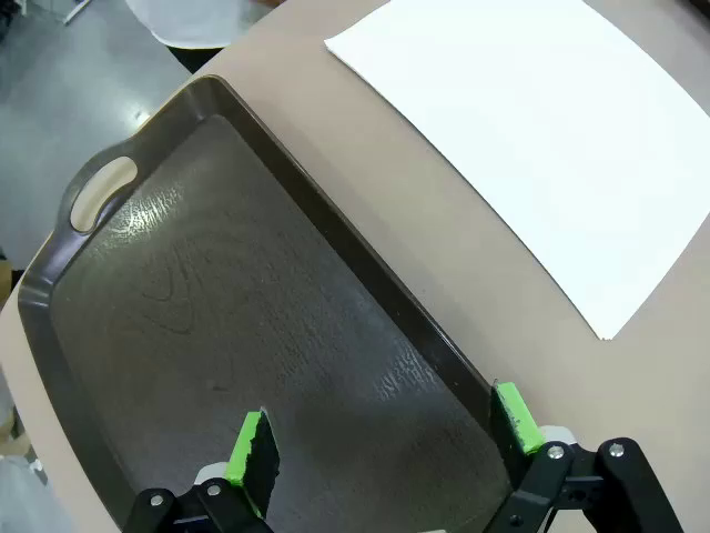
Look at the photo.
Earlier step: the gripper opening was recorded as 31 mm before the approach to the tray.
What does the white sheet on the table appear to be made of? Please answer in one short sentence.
The white sheet appears to be made of paper.
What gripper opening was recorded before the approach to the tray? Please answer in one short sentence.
The recorded gripper opening was 31 mm.
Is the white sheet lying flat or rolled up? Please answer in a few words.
Lying flat
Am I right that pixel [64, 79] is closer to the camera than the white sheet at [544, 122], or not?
No.
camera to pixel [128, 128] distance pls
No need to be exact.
135 cm.
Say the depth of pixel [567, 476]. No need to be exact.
8 cm.
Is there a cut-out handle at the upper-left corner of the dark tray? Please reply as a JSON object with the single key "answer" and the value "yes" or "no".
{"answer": "yes"}
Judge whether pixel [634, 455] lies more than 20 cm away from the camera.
No.
